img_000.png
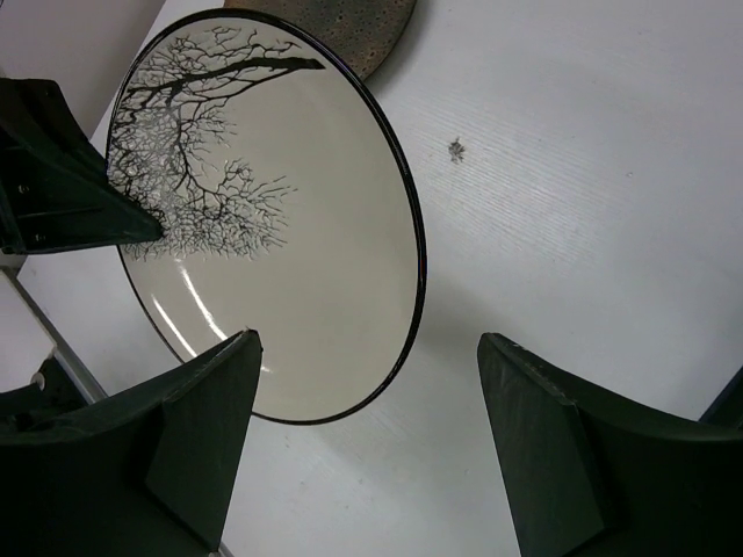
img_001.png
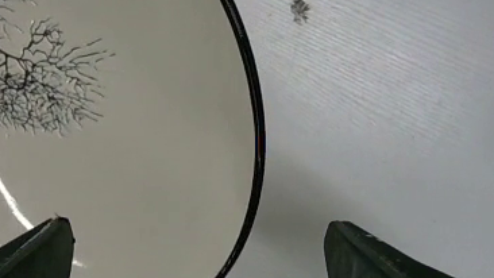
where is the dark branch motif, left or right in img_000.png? left
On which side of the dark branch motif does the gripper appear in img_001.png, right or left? right
